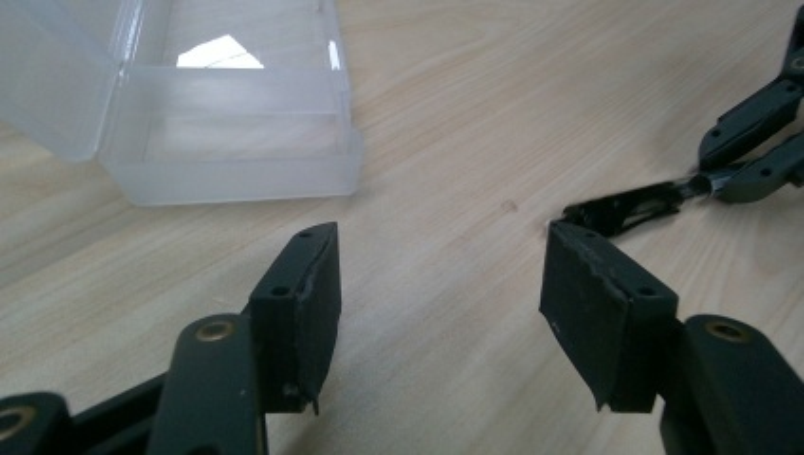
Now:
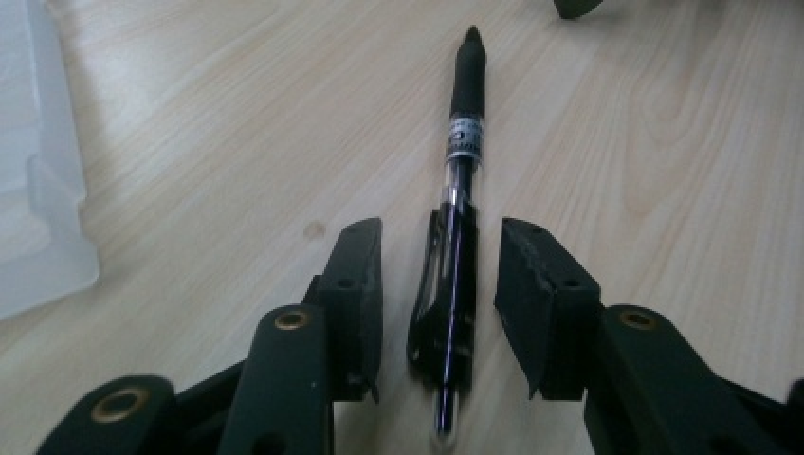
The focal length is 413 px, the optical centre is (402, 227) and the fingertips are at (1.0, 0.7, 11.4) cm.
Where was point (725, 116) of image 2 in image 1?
out of view
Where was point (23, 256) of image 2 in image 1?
[305, 160]
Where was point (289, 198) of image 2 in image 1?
[491, 177]
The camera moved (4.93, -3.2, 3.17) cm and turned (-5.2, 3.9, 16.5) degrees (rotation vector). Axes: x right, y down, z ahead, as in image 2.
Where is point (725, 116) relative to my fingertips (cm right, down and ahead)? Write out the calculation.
Same point in image 1: out of view, so can't triangulate
Estimated depth ~ 16.2 cm
Right of the camera = (x - centre x) * depth / focal length = (725 - 402) * 16.2 / 413 = 12.7 cm
Down from the camera = (y - centre y) * depth / focal length = (116 - 227) * 16.2 / 413 = -4.4 cm
Offset = (right, down, depth) - fingertips = (12.7, -4.4, 16.2) - (1.0, 0.7, 11.4) = (11.7, -5.1, 4.8) cm
Would the fingertips close on that exact spot? no
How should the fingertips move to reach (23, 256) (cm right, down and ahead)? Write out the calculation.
Same point in image 1: (305, 160)
Lens distortion: small
With the camera's turn undone = (305, 160) rotated by (5.2, -3.9, -16.5) degrees = (252, 155)
Disparity in x = 252 - 23 = 229 px
Pixels from centre = 252 - 402 = -150 px
Depth = (focal length * move right - pixels from centre * move ahead) / disparity = (413 * 4.93 - (-150) * 3.17) / 229 = (2036.09 - (-475.5)) / 229 = 2511.59 / 229 = 11.0 cm
Right of the camera = (x - centre x) * depth / focal length = (23 - 402) * 11.0 / 413 = -10.1 cm
Down from the camera = (y - centre y) * depth / focal length = (256 - 227) * 11.0 / 413 = 0.8 cm
Offset = (right, down, depth) - fingertips = (-10.1, 0.8, 11.0) - (1.0, 0.7, 11.4) = (-11.1, 0.1, -0.4) cm
Would the fingertips close on that exact spot? no
